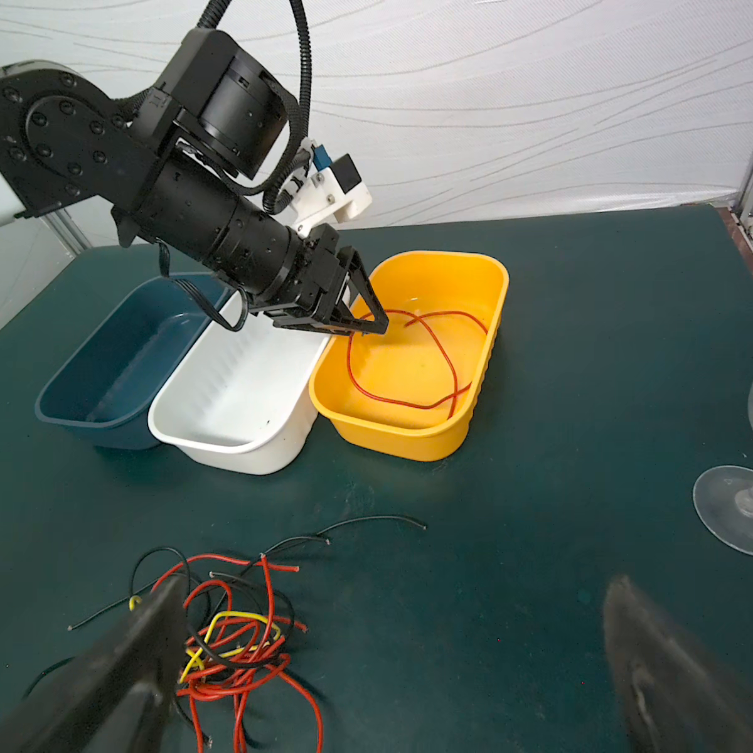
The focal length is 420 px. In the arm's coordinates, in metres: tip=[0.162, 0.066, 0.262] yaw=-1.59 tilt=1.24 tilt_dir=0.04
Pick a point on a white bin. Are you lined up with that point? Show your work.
White bin: pixel (233, 409)
Spot straight below the gripper: (466, 733)
Offset right in the picture ≈ -0.236 m
Offset up in the picture ≈ 0.285 m
Picture right, in the arm's axes = (cos(yaw), sin(yaw)) = (cos(-1.59), sin(-1.59)) = (-0.019, -1.000)
Picture up, in the arm's axes = (-sin(yaw), cos(yaw)) = (1.000, -0.019)
Move = offset right × picture right + offset up × picture up = -0.236 × (-0.019, -1.000) + 0.285 × (1.000, -0.019) = (0.289, 0.231) m
Target = tip + move = (0.162, 0.066) + (0.289, 0.231) = (0.451, 0.297) m
Distance to move = √(0.289² + 0.231²) = 0.370 m
Lined up (within 0.02 m)? 0.370 ≥ 0.02, so no
